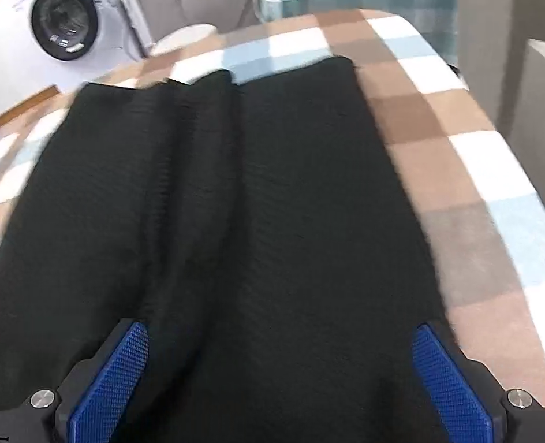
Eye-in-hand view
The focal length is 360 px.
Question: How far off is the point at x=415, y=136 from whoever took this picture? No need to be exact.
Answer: 24 centimeters

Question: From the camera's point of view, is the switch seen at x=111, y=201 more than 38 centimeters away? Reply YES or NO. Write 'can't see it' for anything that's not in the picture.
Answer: can't see it

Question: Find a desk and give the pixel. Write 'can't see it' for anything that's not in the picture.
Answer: x=466, y=155

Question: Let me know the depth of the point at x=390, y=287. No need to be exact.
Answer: 16 centimeters

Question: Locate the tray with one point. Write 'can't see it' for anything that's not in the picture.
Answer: can't see it

